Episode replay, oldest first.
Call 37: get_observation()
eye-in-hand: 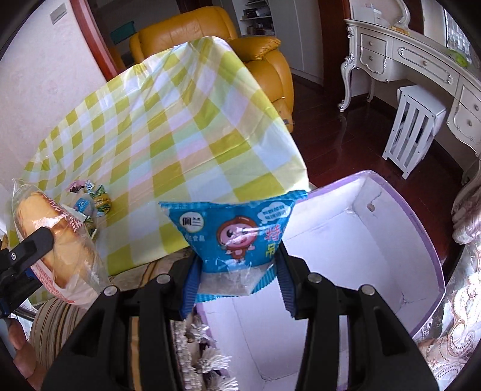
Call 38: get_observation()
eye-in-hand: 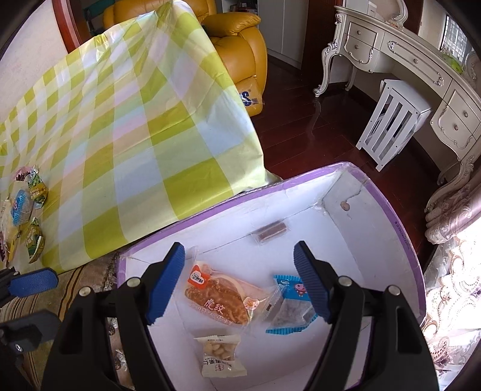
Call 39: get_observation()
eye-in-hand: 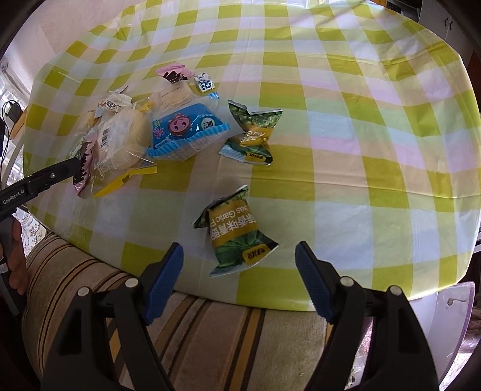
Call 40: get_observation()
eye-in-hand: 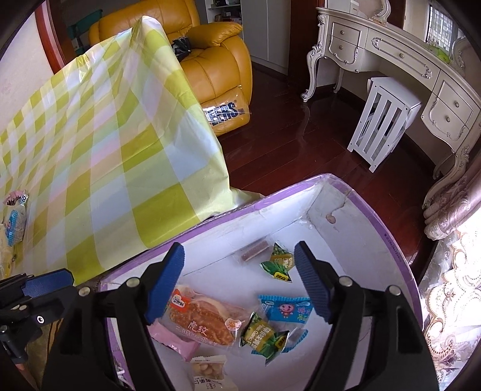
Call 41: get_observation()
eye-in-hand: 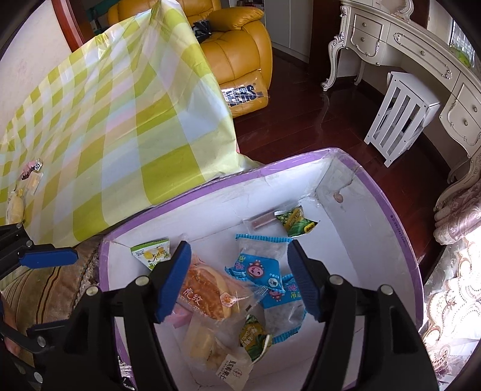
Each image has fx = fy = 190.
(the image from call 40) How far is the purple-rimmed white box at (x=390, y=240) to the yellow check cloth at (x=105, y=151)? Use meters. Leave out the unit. 0.383
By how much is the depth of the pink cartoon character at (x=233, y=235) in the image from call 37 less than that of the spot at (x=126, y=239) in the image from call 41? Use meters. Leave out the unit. 0.102
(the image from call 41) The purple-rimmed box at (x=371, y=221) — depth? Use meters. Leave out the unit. 0.180
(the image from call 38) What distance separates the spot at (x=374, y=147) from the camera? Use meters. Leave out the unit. 0.828
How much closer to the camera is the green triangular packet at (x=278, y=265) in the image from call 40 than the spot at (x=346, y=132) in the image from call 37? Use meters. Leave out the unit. 0.853
